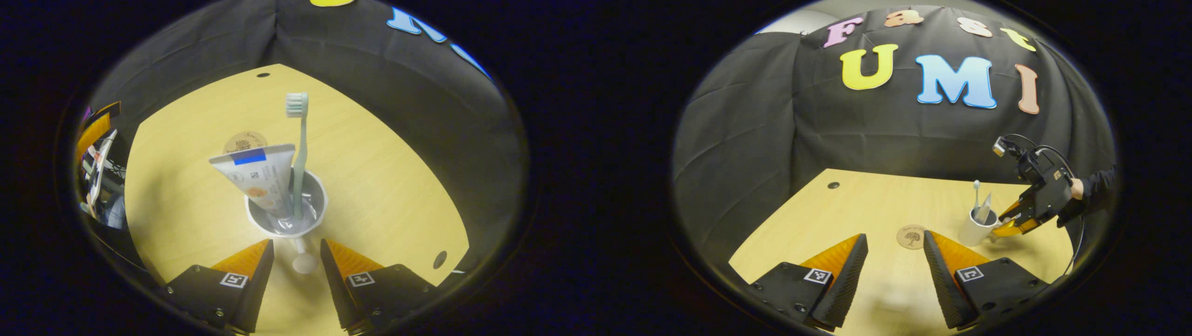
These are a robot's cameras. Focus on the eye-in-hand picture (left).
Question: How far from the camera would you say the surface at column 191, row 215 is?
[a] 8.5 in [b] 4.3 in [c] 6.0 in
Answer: a

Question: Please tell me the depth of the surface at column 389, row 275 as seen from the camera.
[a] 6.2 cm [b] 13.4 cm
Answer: a

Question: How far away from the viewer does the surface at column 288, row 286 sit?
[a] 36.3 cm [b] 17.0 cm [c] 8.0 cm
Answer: b

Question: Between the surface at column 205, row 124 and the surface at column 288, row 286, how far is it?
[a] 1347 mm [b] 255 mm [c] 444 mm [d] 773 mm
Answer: c

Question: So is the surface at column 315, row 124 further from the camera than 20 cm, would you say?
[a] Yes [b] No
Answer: a

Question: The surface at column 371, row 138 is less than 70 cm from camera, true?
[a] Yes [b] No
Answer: a

